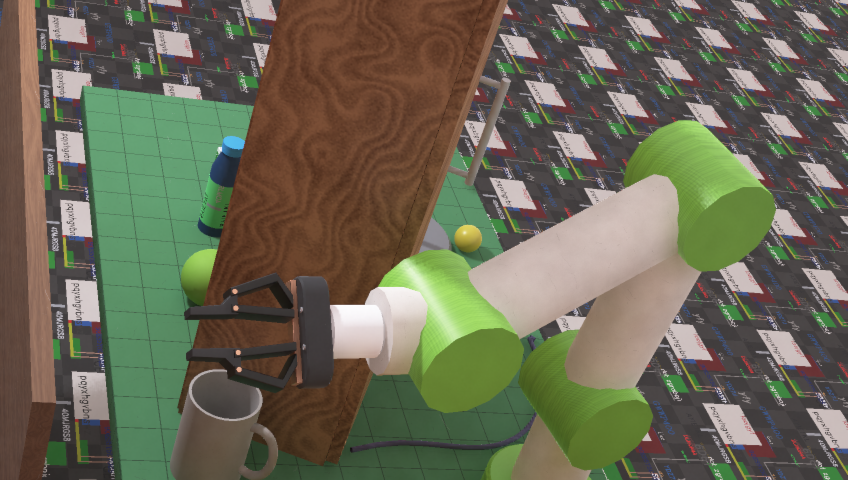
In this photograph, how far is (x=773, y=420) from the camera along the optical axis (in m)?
3.157

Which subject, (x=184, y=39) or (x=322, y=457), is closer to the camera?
(x=322, y=457)

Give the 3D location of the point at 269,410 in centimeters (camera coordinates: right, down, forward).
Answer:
(-17.2, 19.0, 157.9)

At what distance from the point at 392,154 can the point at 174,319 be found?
487mm

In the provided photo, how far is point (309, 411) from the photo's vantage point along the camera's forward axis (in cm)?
156.8

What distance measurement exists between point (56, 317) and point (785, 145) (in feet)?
8.007

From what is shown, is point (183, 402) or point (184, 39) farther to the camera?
point (184, 39)

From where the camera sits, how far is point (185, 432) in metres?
1.490

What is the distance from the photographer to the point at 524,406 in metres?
1.795

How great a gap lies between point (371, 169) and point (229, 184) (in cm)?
50.0

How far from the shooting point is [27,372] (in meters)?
1.264

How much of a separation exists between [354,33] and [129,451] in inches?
21.26

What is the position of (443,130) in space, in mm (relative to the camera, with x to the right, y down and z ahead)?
(19, -105, 1362)

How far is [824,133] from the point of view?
4474 mm

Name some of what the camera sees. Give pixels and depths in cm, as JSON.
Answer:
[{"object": "ball", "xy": [468, 238], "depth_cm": 201.4}]

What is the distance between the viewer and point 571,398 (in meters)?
1.507

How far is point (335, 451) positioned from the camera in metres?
1.600

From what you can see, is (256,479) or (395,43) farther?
(256,479)
